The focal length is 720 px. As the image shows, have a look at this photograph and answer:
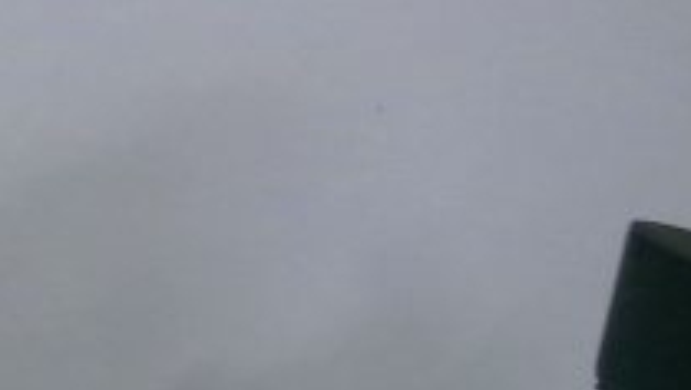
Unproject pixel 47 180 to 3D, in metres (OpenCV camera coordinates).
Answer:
(-0.071, -0.004, 0.163)

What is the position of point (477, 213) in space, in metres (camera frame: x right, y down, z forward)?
(0.031, 0.005, 0.184)

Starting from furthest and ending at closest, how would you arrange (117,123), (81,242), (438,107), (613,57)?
(613,57)
(438,107)
(117,123)
(81,242)

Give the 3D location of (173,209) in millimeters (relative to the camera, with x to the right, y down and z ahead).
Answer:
(-41, 3, 166)

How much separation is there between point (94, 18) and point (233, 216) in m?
0.076

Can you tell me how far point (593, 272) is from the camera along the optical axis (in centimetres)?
18.0

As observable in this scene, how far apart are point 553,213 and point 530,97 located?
3.8 cm

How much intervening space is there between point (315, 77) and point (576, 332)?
92 millimetres

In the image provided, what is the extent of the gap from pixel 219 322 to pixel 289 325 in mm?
15

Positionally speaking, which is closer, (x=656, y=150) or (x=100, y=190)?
(x=100, y=190)

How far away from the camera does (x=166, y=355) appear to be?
14.4cm

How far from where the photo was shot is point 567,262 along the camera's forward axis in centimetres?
18.0

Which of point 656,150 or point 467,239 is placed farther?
point 656,150

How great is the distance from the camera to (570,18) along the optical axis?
23.4 centimetres

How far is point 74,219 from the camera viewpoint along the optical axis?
6.24 inches

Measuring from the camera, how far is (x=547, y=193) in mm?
192

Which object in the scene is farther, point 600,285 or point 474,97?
point 474,97

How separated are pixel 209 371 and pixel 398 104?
92 millimetres

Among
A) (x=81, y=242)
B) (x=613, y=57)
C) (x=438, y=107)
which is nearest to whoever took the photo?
(x=81, y=242)

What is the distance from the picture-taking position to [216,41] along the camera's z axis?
0.200m

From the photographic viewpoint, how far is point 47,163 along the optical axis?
16.6 centimetres

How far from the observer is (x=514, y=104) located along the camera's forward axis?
20.8 centimetres
